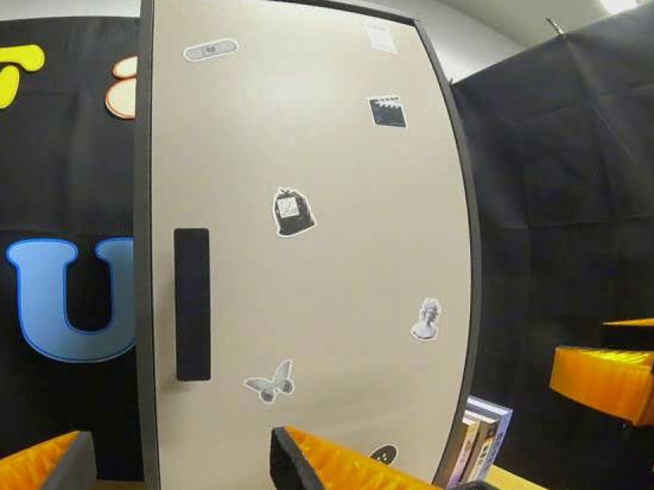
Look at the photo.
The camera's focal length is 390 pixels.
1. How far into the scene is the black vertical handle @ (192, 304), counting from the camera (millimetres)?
roughly 285mm
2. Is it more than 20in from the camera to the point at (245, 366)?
no
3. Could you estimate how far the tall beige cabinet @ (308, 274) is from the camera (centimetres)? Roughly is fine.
roughly 34cm
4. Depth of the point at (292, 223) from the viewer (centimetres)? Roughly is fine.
roughly 34cm
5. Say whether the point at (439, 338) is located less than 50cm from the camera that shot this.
yes
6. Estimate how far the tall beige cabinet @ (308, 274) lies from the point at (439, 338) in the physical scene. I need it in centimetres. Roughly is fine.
roughly 18cm
